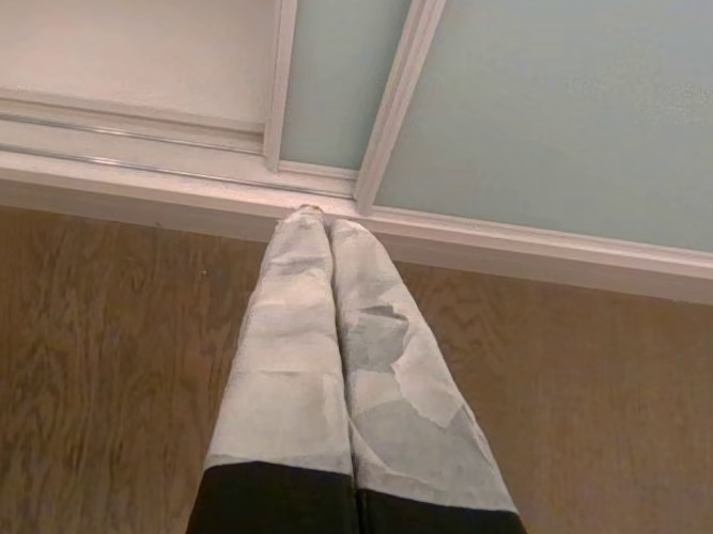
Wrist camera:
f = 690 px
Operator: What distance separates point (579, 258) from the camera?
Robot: The depth of point (579, 258) is 77.8 centimeters.
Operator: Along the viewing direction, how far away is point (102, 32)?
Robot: The z-distance from the camera to point (102, 32) is 77.0 centimeters.
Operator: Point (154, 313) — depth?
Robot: Measured from the camera, point (154, 313) is 71.8 centimeters away.
